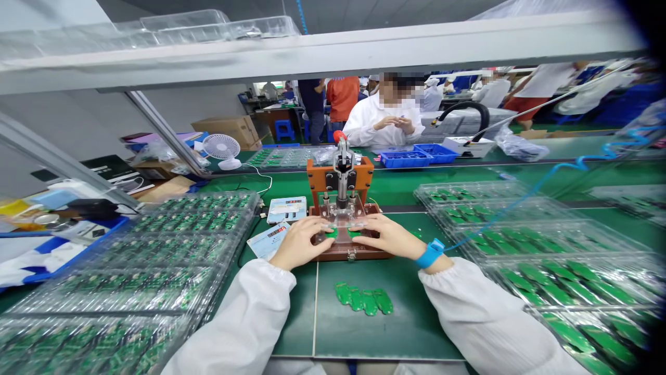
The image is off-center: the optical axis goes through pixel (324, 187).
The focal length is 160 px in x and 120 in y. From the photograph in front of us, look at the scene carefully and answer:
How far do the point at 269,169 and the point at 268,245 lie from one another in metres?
0.548

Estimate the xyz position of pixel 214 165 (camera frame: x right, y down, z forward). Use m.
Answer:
(-0.629, -0.164, 0.937)

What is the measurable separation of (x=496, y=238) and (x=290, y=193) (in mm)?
603

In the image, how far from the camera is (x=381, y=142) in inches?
42.11

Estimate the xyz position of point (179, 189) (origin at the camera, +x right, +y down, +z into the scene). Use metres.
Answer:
(-0.678, 0.014, 0.764)

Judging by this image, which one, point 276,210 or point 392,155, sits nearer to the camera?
point 276,210

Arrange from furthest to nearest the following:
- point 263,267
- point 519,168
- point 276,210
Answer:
point 519,168 → point 276,210 → point 263,267

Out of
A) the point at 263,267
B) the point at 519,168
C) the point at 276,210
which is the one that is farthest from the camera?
the point at 519,168

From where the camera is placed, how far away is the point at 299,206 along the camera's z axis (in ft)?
1.716

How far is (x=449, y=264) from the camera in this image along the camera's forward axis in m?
0.268

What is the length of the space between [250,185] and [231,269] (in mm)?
441

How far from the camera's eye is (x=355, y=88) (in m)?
2.082

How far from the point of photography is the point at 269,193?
25.50 inches

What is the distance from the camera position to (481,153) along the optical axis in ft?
2.760

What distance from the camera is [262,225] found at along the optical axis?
51.0 cm

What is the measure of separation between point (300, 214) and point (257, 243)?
0.491ft

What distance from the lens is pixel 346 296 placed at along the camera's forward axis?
0.318 metres

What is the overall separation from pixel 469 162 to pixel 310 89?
2316 mm

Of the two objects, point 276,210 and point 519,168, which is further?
point 519,168

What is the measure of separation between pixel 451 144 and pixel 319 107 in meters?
2.173

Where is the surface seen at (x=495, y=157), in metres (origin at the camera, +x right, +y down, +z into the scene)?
(0.897, -0.208, 0.850)

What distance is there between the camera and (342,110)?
7.659 ft
